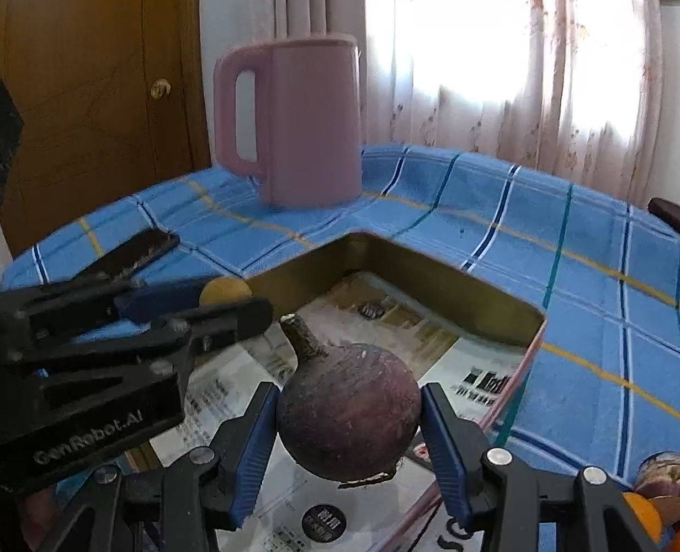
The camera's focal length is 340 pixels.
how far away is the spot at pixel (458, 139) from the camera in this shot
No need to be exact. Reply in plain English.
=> It's 112cm away.
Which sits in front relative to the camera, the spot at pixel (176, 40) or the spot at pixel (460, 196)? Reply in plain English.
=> The closer one is the spot at pixel (460, 196).
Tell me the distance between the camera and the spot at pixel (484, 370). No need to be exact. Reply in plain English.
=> I'd say 18cm.
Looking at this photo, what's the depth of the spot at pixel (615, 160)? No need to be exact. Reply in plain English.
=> The camera is 138cm from the spot at pixel (615, 160).
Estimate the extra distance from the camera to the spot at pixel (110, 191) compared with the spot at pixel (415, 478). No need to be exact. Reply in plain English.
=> 71cm more distance.
